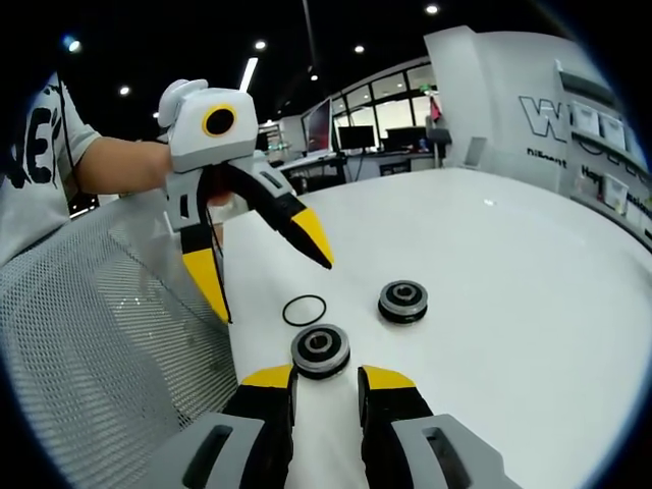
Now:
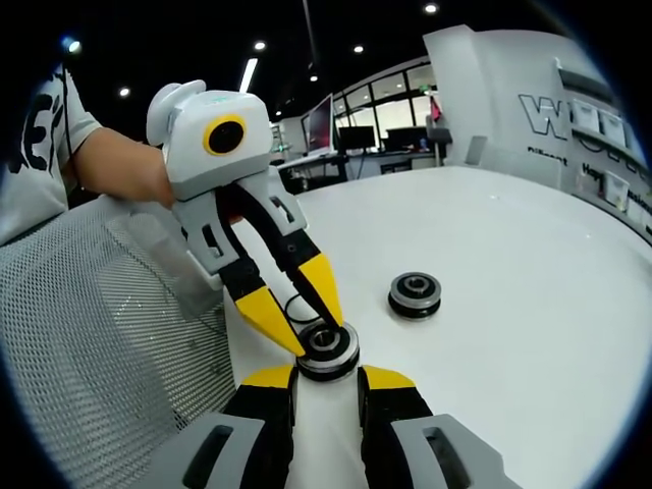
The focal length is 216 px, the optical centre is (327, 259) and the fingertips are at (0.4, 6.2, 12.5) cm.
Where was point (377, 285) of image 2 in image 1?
[369, 291]
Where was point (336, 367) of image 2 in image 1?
[329, 367]
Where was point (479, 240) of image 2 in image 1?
[471, 247]
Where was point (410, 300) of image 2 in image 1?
[398, 307]
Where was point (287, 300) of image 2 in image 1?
[285, 304]
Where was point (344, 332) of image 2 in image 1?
[336, 336]
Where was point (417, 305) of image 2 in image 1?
[404, 311]
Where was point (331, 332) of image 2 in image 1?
[325, 335]
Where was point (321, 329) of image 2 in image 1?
[316, 332]
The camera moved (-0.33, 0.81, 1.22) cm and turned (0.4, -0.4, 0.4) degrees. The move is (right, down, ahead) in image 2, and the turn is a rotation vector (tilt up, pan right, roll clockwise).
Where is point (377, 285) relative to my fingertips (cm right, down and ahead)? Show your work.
In image 1: (369, 291)
Lens distortion: small
Without the rotation = (369, 291) rotated by (-0.4, 0.4, -0.4) degrees = (371, 292)
Parallax in y = 292 − 285 = 7 px, too small to triangulate
Depth by eye ≈ 19.9 cm
Right of the camera = (x − centre x) × depth ÷ focal length = (377 − 327) × 19.9 ÷ 216 = 4.6 cm
Down from the camera = (y − centre y) × depth ÷ focal length = (285 − 259) × 19.9 ÷ 216 = 2.4 cm
Offset = (right, down, depth) − fingertips = (4.6, 2.4, 19.9) − (0.4, 6.2, 12.5) = (4.2, -3.8, 7.4) cm
Between the fingers? no
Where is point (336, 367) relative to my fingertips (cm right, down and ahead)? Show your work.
In image 1: (329, 367)
Lens distortion: small
Without the rotation = (329, 367) rotated by (-0.4, 0.4, -0.4) degrees = (331, 369)
Parallax in x = 331 − 336 = -5 px, too small to triangulate
Depth by eye ≈ 11.3 cm
Right of the camera ≈ 0.5 cm
Down from the camera ≈ 6.2 cm
Offset = (right, down, depth) − fingertips = (0.5, 6.2, 11.3) − (0.4, 6.2, 12.5) = (0.1, 0.0, -1.2) cm
Between the fingers? yes
